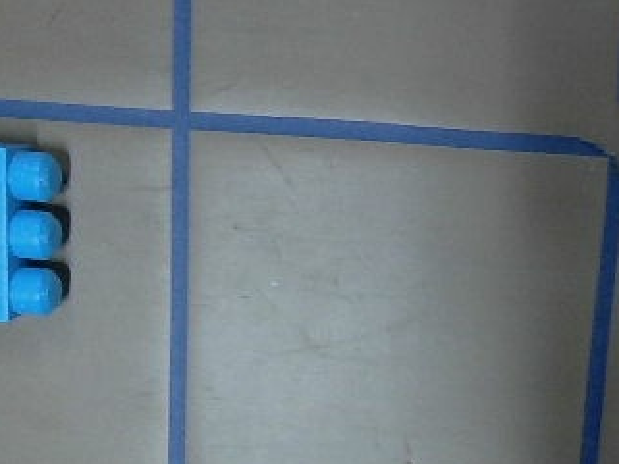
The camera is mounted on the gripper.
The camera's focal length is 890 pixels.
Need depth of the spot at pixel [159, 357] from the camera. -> About 524 mm
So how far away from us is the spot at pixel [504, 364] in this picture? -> About 496 mm
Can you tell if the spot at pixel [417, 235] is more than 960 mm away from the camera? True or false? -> False
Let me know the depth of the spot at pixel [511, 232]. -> About 486 mm
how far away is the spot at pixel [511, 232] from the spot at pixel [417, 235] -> About 52 mm
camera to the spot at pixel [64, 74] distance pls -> About 509 mm
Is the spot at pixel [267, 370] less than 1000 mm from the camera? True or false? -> True
